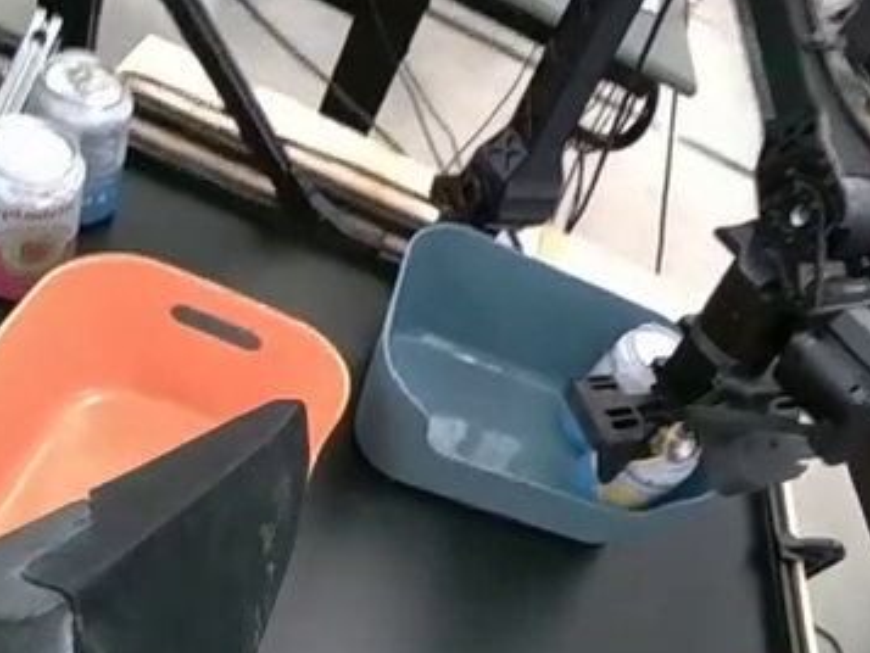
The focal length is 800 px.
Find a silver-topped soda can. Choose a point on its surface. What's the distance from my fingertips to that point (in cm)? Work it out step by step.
Where the fingertips would meet: pixel (576, 436), depth ≈ 10.9 cm
Silver-topped soda can: pixel (84, 101), depth ≈ 53.5 cm
Ahead = object depth − fingertip depth = 53.5 − 10.9 = 42.6 cm
Right of the fingertips ≈ -29.2 cm
Down from the fingertips ≈ -15.4 cm
Straight-line distance = √(ahead² + right² + down²) = √(42.6² + (-29.2)² + (-15.4)²) = 53.9 cm
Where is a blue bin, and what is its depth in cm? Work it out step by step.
Location: (500, 330)
Edge pixels: (510, 516), (588, 283)
Apparent size = √((588 − 510)² + (516 − 283)²) = 246 px
Physical size ≈ 20.1 cm
Depth = focal length × physical size / apparent size = 800 × 20.1 / 246 = 65.4 cm
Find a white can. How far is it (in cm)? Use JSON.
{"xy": [30, 166], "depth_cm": 48.2}
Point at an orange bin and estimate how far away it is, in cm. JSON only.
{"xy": [137, 354], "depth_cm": 51.9}
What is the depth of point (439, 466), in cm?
54.4
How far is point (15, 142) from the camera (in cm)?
48.6
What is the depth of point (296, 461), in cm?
10.1
